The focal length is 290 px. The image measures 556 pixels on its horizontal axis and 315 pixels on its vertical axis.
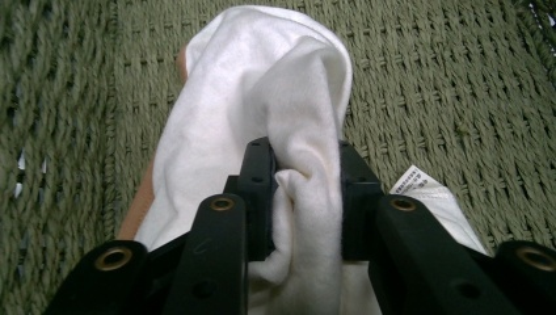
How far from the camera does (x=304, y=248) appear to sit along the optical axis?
0.083 meters

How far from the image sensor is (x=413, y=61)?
16.6 cm

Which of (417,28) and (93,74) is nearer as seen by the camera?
(93,74)

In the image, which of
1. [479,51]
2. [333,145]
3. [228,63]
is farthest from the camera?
[479,51]

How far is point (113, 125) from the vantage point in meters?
0.162

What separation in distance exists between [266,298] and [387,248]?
41 millimetres

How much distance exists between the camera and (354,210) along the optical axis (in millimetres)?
82

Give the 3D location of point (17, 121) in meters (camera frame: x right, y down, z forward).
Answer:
(-0.096, -0.013, 0.104)

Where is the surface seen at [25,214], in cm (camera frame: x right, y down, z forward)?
(-9.1, 2.0, 10.2)

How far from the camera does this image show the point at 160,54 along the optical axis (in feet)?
0.563

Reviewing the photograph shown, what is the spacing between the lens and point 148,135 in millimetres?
159

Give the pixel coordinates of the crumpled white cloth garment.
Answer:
[262,118]

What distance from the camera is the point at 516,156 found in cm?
15.0

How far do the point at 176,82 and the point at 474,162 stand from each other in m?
0.171

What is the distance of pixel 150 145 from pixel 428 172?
15.1 centimetres

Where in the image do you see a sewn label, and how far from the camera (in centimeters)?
(413, 181), 14.6 centimeters

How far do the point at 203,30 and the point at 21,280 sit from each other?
13.8 cm

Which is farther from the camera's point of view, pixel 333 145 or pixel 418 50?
pixel 418 50

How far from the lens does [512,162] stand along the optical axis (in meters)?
0.149
